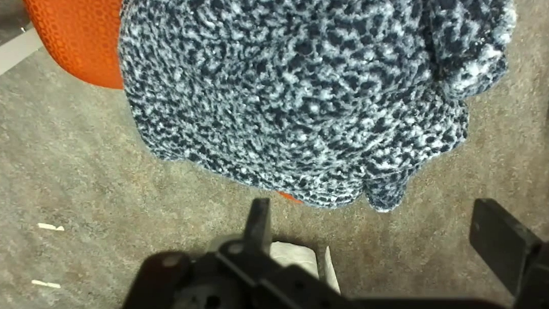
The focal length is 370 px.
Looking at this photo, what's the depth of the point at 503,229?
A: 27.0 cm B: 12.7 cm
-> B: 12.7 cm
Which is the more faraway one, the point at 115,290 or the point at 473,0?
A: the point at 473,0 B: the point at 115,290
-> B: the point at 115,290
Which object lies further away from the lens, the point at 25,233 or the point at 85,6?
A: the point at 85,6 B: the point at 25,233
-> B: the point at 25,233
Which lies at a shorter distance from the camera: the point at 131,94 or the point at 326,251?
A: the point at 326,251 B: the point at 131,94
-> B: the point at 131,94
